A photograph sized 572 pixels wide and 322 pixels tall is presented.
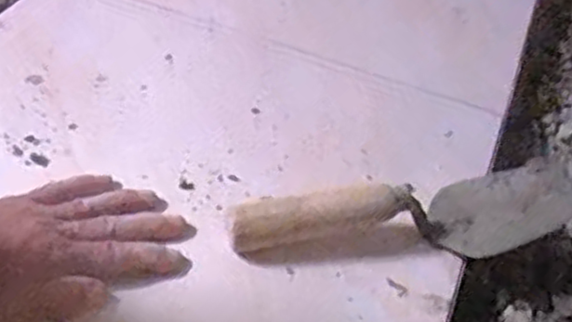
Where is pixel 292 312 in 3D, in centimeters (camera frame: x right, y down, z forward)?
(0.4, 10.7, 51.8)

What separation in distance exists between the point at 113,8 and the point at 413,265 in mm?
439

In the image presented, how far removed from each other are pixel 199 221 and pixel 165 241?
3.9cm

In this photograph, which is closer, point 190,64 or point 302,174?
point 302,174

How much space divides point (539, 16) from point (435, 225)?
56.9 centimetres

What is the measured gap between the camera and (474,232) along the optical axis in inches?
22.28

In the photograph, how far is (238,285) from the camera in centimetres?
52.7

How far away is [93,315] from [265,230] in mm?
132

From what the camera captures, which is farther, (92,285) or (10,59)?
(10,59)

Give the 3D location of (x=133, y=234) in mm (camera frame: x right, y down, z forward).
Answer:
(-110, 53, 527)

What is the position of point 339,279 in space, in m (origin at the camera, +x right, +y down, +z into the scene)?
(0.039, 0.087, 0.538)

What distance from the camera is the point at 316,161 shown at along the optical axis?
631 mm

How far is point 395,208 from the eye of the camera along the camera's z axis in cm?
55.0

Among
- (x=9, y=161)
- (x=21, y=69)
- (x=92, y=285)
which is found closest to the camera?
(x=92, y=285)

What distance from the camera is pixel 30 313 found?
1.531 ft

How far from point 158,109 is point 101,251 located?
0.192 meters

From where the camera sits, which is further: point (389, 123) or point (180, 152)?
point (389, 123)

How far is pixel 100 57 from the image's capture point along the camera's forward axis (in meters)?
0.703

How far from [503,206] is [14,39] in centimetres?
48.7

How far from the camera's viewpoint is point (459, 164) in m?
0.705

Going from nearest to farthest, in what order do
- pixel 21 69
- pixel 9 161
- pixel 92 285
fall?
pixel 92 285
pixel 9 161
pixel 21 69

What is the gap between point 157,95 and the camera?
676 mm

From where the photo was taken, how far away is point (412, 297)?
0.536 meters
